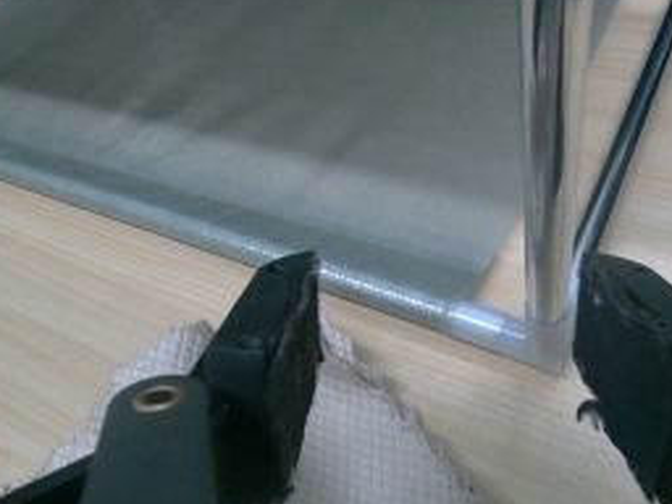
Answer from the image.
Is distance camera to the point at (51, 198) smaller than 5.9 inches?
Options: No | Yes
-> No
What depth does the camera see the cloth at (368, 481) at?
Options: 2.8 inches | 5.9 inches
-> 5.9 inches
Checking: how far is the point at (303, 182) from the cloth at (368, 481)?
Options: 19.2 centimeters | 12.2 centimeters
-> 12.2 centimeters
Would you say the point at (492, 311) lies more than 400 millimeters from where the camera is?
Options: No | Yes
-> No
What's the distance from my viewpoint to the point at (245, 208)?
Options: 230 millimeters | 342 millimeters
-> 230 millimeters
